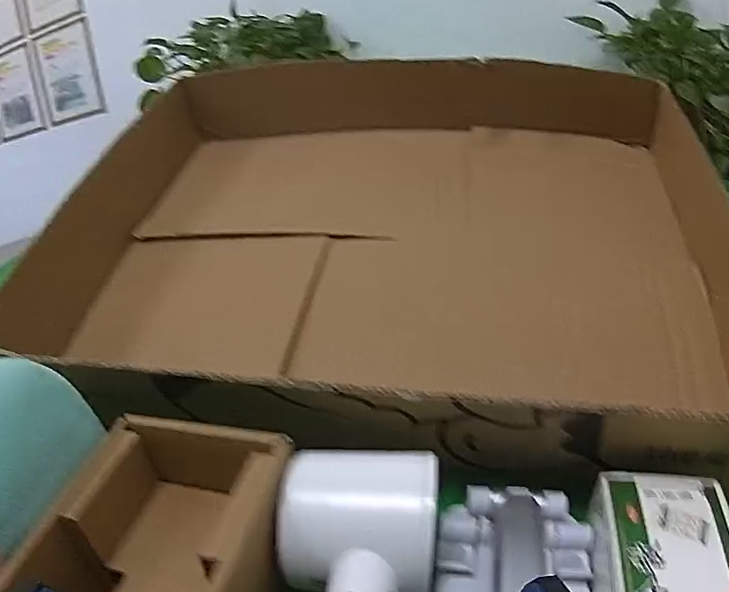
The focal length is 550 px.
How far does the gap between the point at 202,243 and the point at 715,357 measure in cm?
36.9

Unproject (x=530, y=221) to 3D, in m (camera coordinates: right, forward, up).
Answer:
(0.124, 0.398, 0.059)

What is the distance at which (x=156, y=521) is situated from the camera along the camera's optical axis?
0.202m

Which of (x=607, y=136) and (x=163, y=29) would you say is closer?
(x=607, y=136)

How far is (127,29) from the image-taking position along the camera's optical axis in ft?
4.325

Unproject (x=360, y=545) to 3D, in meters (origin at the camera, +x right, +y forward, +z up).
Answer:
(0.000, 0.183, -0.089)

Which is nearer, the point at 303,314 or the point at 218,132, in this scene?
the point at 303,314

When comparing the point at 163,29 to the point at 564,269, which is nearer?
the point at 564,269

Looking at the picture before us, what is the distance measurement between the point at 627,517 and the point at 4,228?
83.64 inches

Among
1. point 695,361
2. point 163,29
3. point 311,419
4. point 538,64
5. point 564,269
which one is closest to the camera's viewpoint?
point 311,419

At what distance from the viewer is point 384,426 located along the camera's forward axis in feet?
0.810

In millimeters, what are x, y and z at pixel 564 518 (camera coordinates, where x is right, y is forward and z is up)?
(91, 216, -92)

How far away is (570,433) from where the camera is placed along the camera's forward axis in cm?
22.5

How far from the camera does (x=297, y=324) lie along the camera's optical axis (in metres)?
0.338

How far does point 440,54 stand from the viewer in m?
1.206

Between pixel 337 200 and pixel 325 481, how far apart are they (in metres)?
0.285

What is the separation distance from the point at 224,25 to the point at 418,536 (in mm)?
1273

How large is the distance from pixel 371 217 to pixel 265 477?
0.267 metres

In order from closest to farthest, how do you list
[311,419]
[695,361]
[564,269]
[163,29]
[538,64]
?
[311,419], [695,361], [564,269], [538,64], [163,29]

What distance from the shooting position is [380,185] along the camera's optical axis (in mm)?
452

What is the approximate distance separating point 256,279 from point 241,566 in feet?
0.768

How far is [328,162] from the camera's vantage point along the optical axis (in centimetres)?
48.4

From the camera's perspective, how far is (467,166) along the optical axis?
1.509 feet
